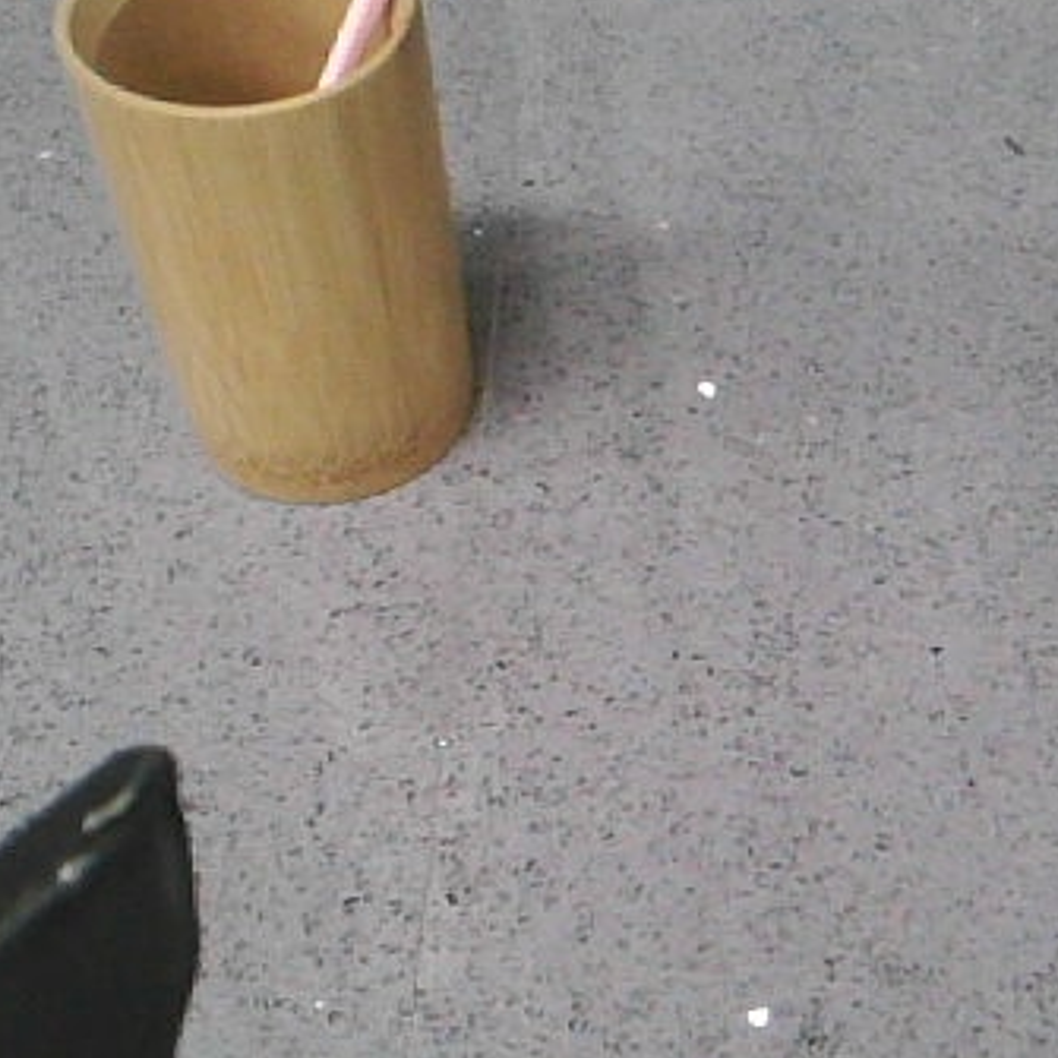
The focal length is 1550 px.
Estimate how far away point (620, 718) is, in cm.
36.8
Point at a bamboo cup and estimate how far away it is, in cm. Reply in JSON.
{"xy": [282, 203], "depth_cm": 33.1}
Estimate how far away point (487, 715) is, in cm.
36.8
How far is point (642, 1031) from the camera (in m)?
0.32
